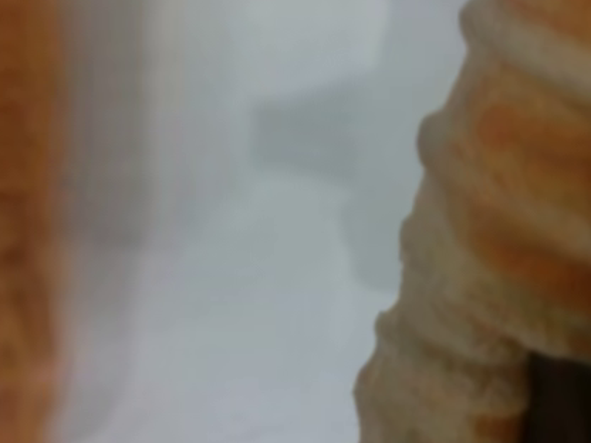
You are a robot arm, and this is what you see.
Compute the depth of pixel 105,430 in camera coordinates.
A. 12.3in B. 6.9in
A
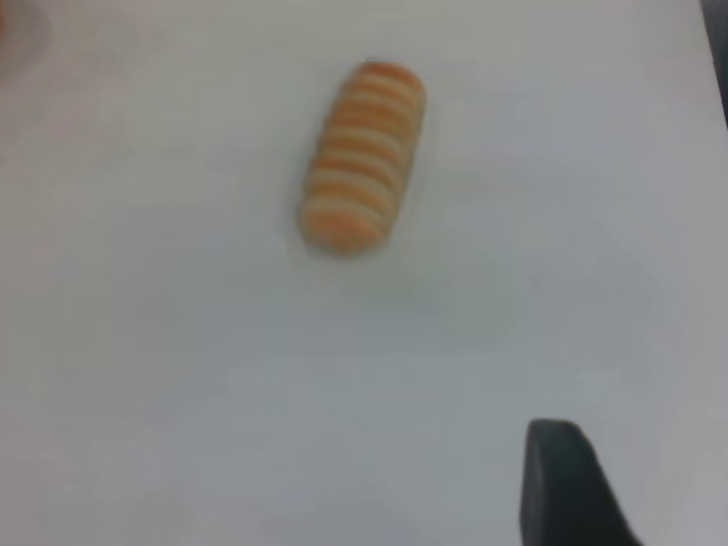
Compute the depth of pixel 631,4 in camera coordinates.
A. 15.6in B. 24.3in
B
